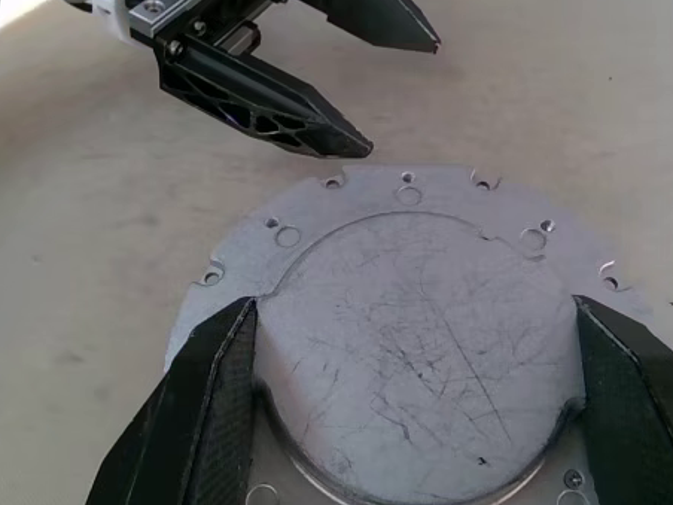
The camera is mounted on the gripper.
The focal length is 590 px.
How far is point (599, 416) from point (393, 303)? [cm] No need to be exact. Answer: 4cm
Point (148, 251) or point (319, 422): which one is farther away from the camera? Answer: point (148, 251)
what is distance between point (148, 251) and point (304, 209)
[cm] No need to be exact. Answer: 10cm
Work out which of point (160, 386) and point (393, 303) is closer to the camera. Answer: point (160, 386)
I'd like to know which is nearer the camera: point (599, 416) or point (304, 209). Answer: point (599, 416)
please estimate depth for point (428, 392)
[cm] No need to be exact. Answer: 9cm
Calculate the distance from point (428, 392) to point (160, 386). [cm] No need to be exact. Answer: 4cm
